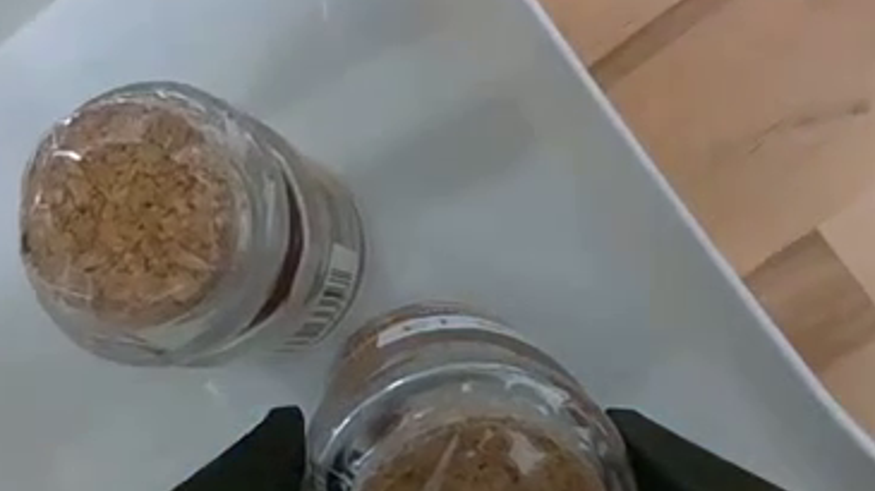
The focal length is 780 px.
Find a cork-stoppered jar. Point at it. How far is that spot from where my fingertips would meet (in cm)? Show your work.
Where the fingertips would meet: at (460, 442), depth ≈ 11.0 cm
Cork-stoppered jar: at (192, 235), depth ≈ 10.0 cm
Ahead = object depth - fingertip depth = 10.0 - 11.0 = -1.0 cm
Right of the fingertips ≈ -3.5 cm
Down from the fingertips ≈ -2.8 cm
Distance = √(ahead² + right² + down²) = √((-1.0)² + (-3.5)² + (-2.8)²) = 4.6 cm
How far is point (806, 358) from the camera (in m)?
0.145
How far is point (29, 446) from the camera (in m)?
0.170
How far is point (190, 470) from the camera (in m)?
0.166
